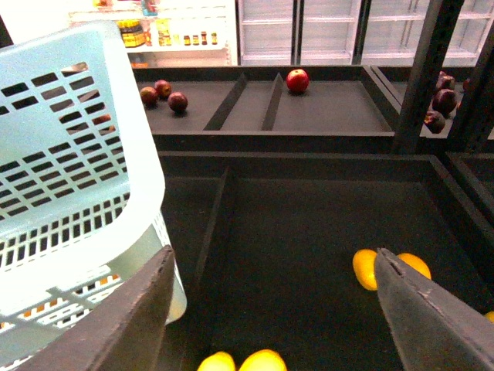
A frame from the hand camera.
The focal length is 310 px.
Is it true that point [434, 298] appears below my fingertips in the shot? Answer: yes
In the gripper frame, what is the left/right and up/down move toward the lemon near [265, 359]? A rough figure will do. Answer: right: 0.02 m, down: 0.36 m
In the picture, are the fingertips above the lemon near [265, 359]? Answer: yes
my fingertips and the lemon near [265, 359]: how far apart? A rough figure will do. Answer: 0.40 m
